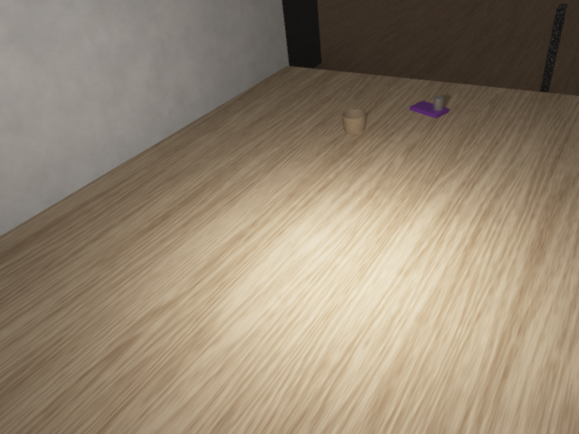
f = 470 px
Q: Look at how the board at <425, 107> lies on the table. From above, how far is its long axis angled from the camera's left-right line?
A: 53°
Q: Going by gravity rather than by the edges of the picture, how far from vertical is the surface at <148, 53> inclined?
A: 0°
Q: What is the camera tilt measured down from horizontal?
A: 35°
